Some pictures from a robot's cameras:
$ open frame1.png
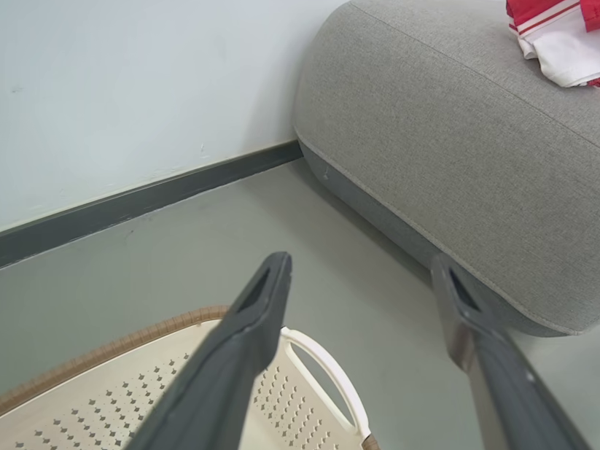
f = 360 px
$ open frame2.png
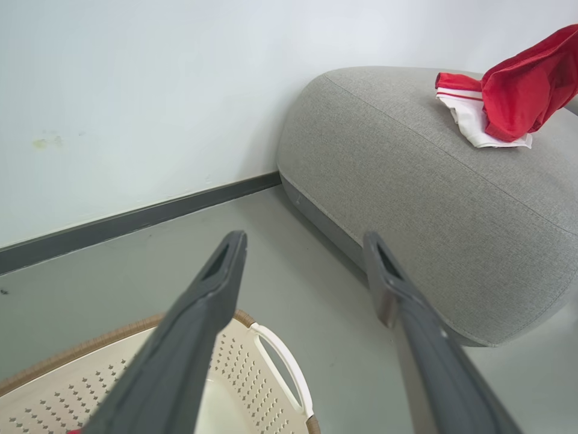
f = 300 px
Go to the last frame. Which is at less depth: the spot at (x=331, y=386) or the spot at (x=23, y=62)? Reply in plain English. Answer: It's the spot at (x=23, y=62).
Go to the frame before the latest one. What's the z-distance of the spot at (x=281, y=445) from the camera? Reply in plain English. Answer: I'd estimate 35.3 cm.
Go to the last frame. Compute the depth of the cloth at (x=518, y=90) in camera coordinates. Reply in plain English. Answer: Around 38.8 cm.
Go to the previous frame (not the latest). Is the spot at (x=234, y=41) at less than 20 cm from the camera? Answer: No
